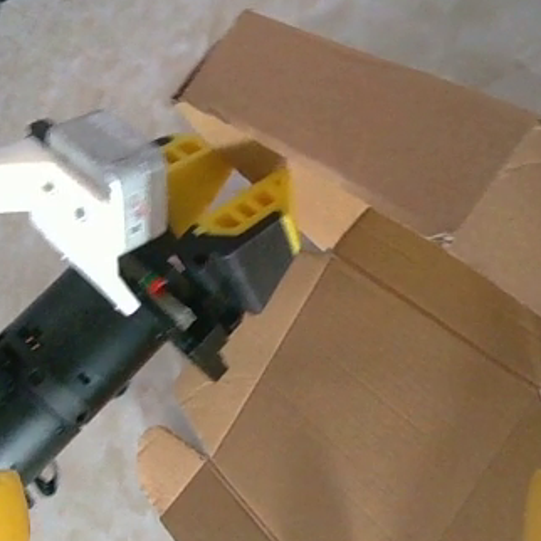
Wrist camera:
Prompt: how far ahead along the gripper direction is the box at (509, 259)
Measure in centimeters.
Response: 8.2

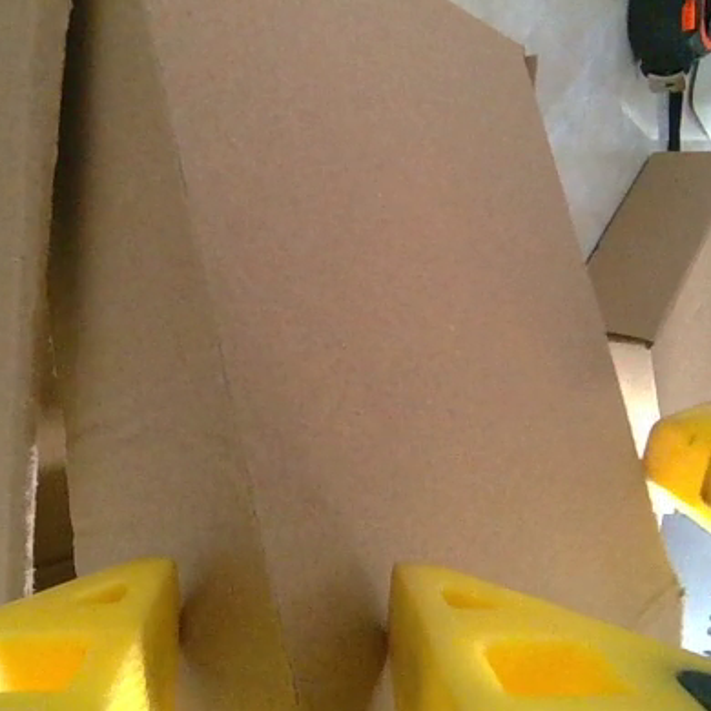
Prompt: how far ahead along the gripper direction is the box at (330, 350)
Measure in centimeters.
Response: 2.5

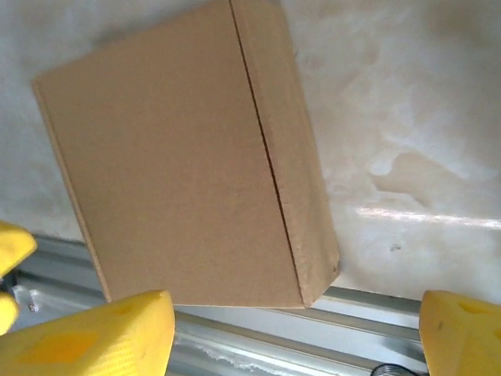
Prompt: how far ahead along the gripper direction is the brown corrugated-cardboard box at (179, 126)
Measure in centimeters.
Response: 10.6

